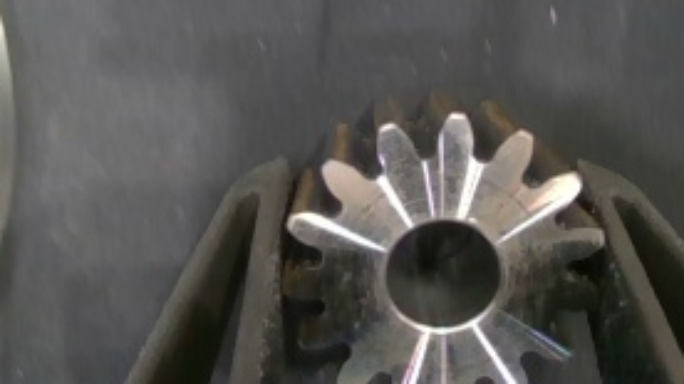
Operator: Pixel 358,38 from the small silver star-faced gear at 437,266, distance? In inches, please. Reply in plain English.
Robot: Measured point to point, pixel 358,38 and the small silver star-faced gear at 437,266 are 1.4 inches apart.
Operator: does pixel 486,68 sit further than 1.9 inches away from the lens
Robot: Yes
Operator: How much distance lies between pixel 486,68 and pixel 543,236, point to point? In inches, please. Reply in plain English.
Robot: The segment joining pixel 486,68 and pixel 543,236 has a length of 1.2 inches.
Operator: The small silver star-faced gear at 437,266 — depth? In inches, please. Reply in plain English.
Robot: Judging by eye, the small silver star-faced gear at 437,266 is 4.2 inches from the camera.
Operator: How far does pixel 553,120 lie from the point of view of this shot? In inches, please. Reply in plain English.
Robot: The camera is separated from pixel 553,120 by 4.8 inches.
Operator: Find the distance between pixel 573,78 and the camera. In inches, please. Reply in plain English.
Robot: The range from the camera to pixel 573,78 is 4.7 inches.
